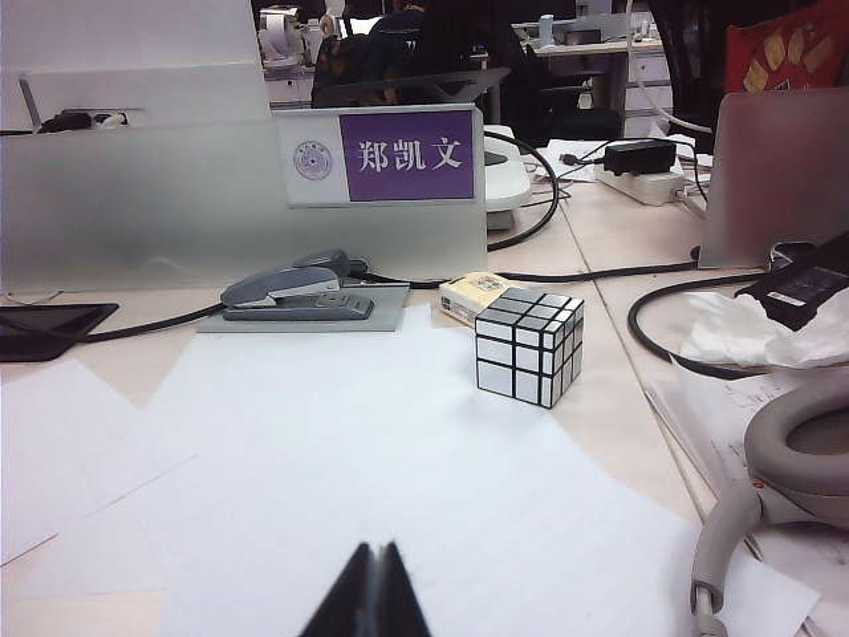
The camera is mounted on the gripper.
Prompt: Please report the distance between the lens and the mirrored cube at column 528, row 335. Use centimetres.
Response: 38.8 cm

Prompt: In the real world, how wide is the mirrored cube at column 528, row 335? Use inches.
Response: 3.0 in

